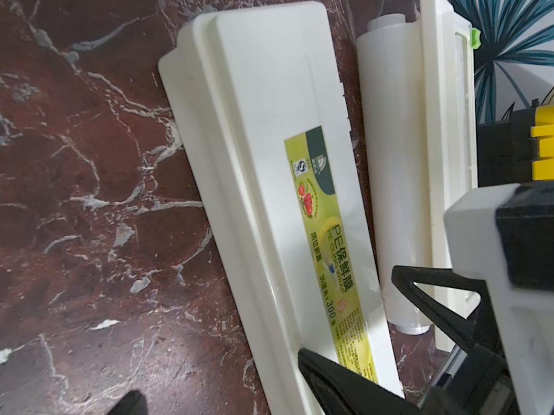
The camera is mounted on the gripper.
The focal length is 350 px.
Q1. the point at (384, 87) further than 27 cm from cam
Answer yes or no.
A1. yes

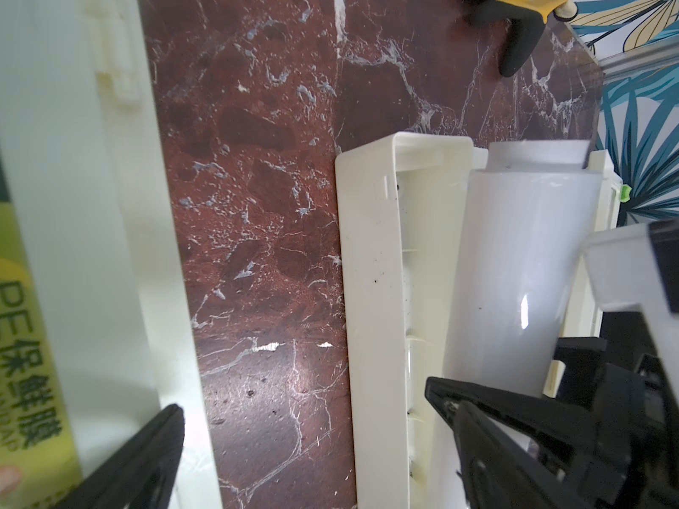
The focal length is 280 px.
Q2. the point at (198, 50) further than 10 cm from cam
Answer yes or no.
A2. yes

